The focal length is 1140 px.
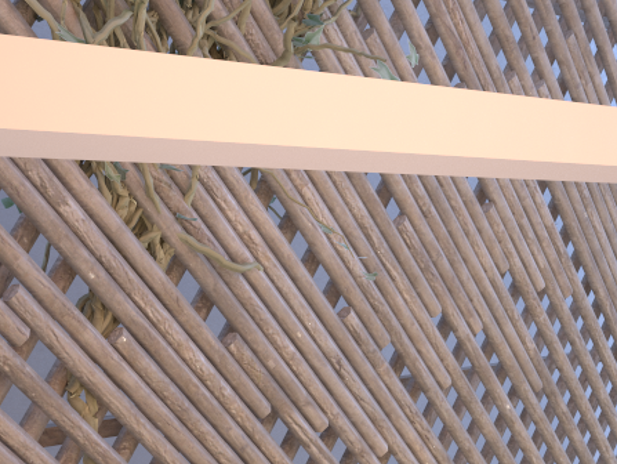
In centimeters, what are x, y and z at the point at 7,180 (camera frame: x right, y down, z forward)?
(-41, -6, 175)

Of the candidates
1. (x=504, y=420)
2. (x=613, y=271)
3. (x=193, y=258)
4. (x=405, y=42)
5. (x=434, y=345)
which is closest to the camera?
(x=193, y=258)

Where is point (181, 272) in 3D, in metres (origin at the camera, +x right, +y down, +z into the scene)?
(-0.21, 0.06, 2.05)

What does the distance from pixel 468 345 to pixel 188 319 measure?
80 cm

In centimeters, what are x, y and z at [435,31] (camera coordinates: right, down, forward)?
(25, -36, 262)

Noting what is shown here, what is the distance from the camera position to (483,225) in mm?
2620

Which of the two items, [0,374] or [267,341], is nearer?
[0,374]

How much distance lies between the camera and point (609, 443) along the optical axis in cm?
304

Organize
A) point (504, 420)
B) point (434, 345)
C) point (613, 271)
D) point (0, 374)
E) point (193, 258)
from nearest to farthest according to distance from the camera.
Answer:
point (0, 374), point (193, 258), point (434, 345), point (504, 420), point (613, 271)

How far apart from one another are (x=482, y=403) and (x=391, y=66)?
2.43 ft

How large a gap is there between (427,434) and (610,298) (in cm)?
85

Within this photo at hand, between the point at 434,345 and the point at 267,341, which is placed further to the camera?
the point at 434,345

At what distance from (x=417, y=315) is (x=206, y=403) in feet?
2.01

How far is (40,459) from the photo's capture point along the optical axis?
171 cm

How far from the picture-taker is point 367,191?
233 cm

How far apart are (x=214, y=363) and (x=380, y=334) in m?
0.43

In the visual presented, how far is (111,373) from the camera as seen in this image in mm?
1848

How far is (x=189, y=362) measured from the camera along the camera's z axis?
1.96 metres

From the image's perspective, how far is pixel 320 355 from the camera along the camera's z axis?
220 cm

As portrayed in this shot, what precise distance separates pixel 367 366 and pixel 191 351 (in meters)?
0.45

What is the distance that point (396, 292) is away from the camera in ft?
7.81

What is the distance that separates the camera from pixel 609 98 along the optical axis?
316cm

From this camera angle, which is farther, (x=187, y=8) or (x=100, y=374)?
(x=187, y=8)
